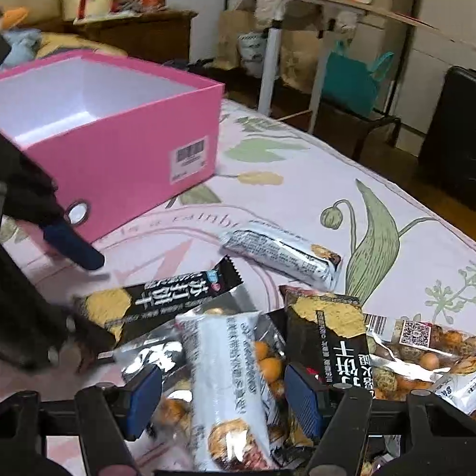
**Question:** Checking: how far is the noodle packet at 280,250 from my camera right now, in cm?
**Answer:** About 27.7 centimeters

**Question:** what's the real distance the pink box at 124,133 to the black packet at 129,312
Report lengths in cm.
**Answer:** About 14.2 centimeters

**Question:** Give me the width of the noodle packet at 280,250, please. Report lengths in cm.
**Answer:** About 3.3 centimeters

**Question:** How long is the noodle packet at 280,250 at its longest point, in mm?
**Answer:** About 94 millimeters

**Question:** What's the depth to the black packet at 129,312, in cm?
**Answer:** About 23.7 centimeters

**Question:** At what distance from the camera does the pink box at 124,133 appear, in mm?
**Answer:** About 257 millimeters

